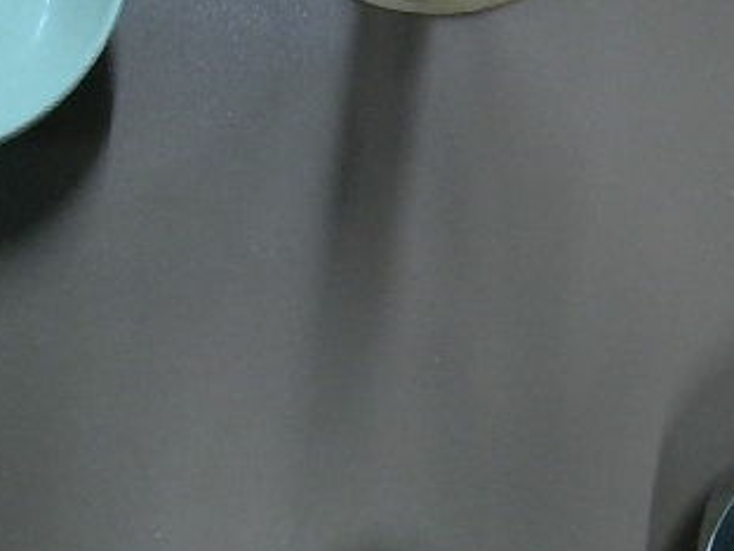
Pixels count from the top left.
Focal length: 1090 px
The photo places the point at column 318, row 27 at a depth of 15.0 inches.
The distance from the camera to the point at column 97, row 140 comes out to 14.2 inches.
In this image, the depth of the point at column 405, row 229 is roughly 14.9 inches.
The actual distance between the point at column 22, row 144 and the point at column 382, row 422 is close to 6.0 inches.
